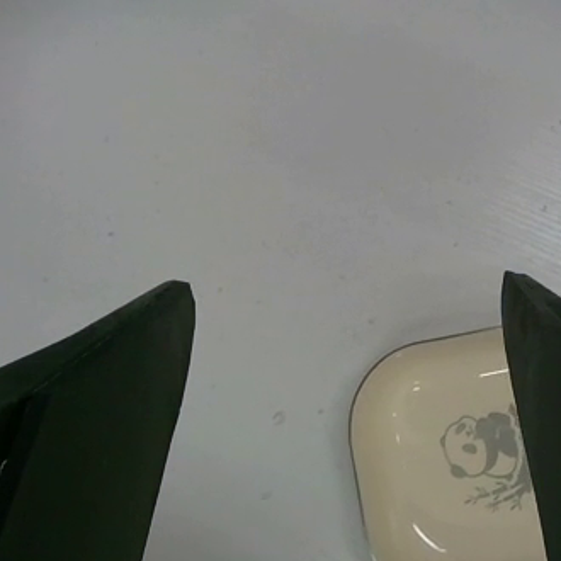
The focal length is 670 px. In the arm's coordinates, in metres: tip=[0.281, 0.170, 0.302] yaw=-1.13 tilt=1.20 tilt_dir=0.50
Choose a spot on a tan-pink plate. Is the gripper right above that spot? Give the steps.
Tan-pink plate: pixel (447, 505)
Going straight down, the gripper lands at: (437, 380)
Offset right in the picture ≈ 0.003 m
Offset up in the picture ≈ -0.071 m
Picture right, in the arm's axes = (cos(yaw), sin(yaw)) = (cos(-1.13), sin(-1.13)) = (0.427, -0.904)
Picture up, in the arm's axes = (-sin(yaw), cos(yaw)) = (0.904, 0.427)
Move = offset right × picture right + offset up × picture up = 0.003 × (0.427, -0.904) + (-0.071) × (0.904, 0.427) = (-0.063, -0.033) m
Target = tip + move = (0.281, 0.170) + (-0.063, -0.033) = (0.218, 0.137) m
Length of the move = √((-0.063)² + (-0.033)²) = 0.071 m
Lined up (within 0.02 m)? 0.071 ≥ 0.02, so no
